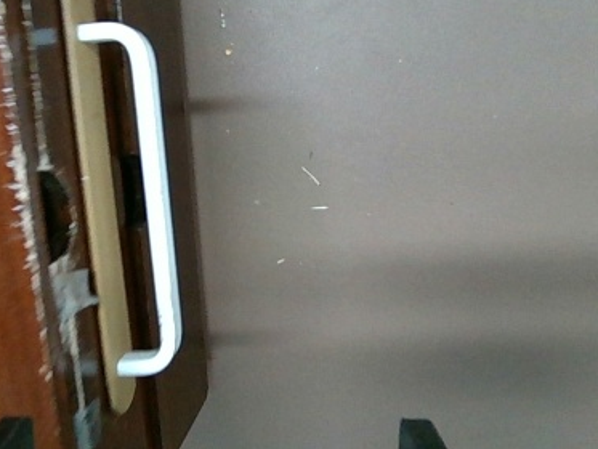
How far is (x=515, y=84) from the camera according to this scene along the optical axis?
0.402m

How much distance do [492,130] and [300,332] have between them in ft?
0.629

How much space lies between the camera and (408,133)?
16.38 inches

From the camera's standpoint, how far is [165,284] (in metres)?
0.282

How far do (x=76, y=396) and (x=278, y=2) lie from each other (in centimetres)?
27.7

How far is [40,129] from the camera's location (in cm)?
23.9

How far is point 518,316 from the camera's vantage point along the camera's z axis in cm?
43.3

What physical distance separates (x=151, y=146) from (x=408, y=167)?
0.665 ft

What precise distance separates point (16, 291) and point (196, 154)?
213mm

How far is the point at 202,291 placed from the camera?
1.490 ft

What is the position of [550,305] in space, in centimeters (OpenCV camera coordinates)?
(16.8, 5.4, 42.9)

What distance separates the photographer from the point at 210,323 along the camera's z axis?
459mm

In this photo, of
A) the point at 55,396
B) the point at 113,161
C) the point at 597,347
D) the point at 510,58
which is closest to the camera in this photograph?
the point at 55,396

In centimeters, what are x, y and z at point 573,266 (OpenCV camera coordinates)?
(18.0, 2.8, 42.3)

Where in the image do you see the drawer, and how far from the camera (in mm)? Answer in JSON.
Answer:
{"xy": [98, 225], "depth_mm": 277}

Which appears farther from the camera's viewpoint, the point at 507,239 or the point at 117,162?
the point at 507,239

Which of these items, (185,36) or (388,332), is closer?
(185,36)

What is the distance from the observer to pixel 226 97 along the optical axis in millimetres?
424
